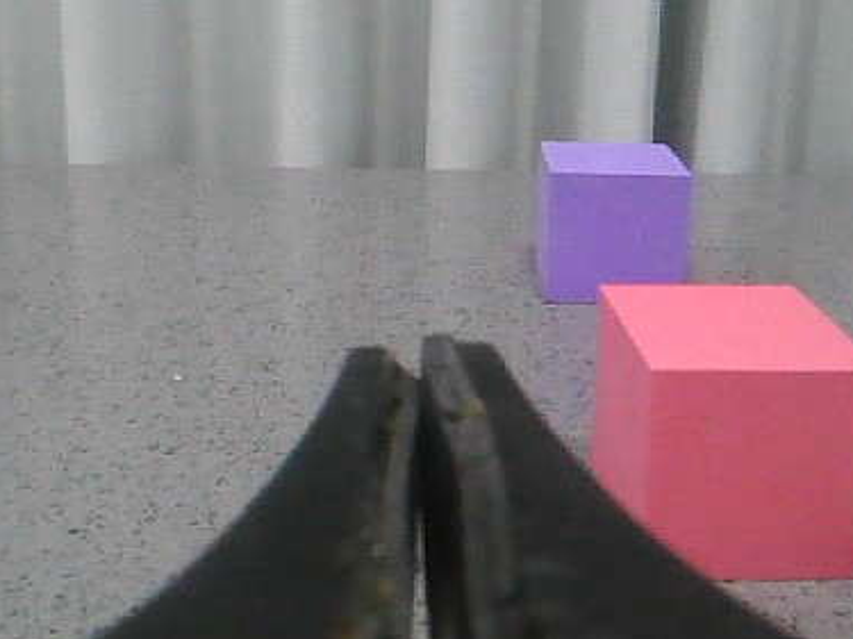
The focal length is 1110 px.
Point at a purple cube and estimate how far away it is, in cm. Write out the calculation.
Position in the image: (613, 203)
Edge pixels: (537, 221), (690, 221)
Size in the image = 690 - 537 = 153 px
Physical size ≈ 6.5 cm
Depth = focal length × physical size / size in the image = 1110 × 6.5 / 153 = 47.2 cm
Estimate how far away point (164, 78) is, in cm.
73.5
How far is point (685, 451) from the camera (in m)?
0.289
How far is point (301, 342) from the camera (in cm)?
44.8
